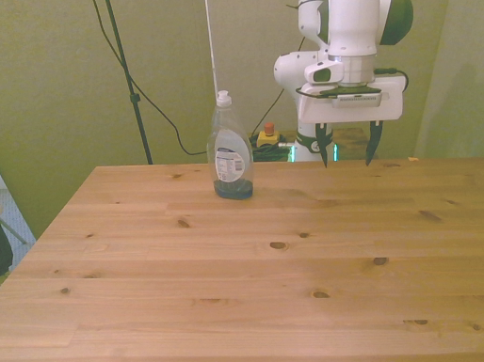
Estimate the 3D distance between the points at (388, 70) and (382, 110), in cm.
7.2
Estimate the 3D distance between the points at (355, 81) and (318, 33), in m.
0.131
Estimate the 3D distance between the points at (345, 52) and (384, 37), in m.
0.126
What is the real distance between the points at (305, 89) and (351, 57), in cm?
9.7
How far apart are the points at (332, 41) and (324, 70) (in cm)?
5.3
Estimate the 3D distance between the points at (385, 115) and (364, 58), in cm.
12.4
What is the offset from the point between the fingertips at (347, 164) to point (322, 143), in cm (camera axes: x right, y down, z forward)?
-5.9, -4.0, -3.2
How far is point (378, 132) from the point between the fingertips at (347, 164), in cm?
9.0
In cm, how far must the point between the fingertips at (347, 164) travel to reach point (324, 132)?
9.4
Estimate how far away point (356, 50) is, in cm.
62.9
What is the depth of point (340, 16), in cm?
61.4
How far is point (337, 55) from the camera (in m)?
0.646
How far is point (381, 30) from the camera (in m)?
0.692
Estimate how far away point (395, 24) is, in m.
0.684
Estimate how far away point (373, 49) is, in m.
0.636
